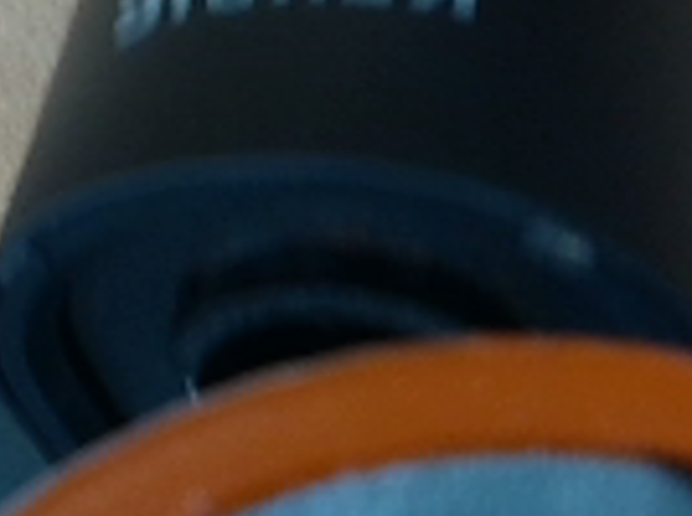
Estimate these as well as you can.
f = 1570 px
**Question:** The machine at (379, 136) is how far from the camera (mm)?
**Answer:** That's 209 mm.

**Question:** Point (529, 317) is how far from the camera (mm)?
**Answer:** That's 239 mm.

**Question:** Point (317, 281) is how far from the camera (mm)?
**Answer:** That's 231 mm.

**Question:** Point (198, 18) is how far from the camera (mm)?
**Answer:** That's 229 mm.

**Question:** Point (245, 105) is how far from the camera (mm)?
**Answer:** That's 214 mm.

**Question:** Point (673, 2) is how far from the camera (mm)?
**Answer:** That's 254 mm.

